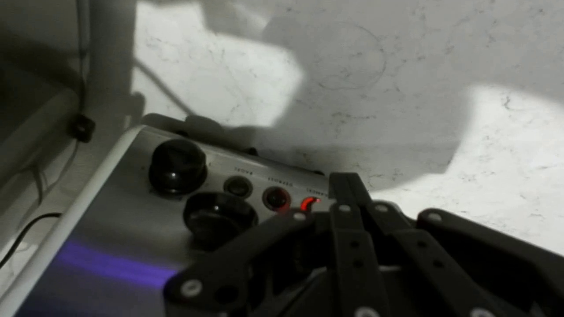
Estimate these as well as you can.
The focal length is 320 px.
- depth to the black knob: 13.9 centimetres
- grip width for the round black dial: 2.9 centimetres
